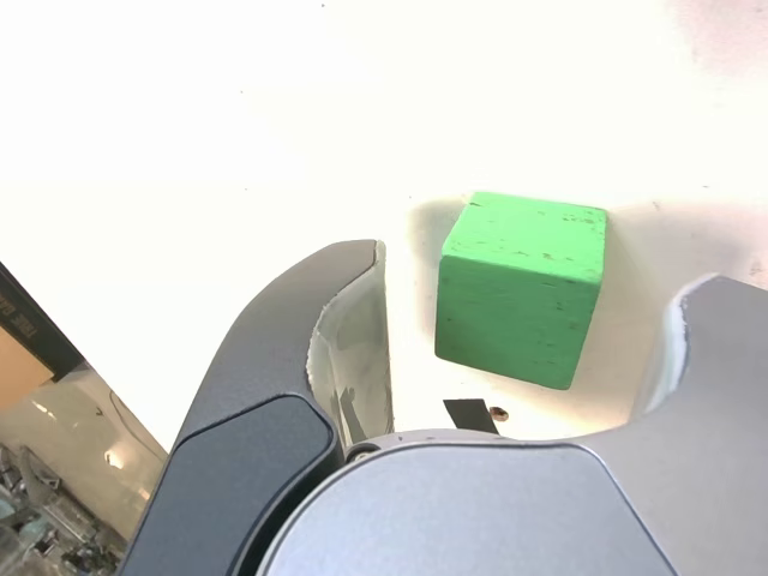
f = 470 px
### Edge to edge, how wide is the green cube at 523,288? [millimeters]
40 mm

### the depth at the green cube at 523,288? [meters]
0.119 m

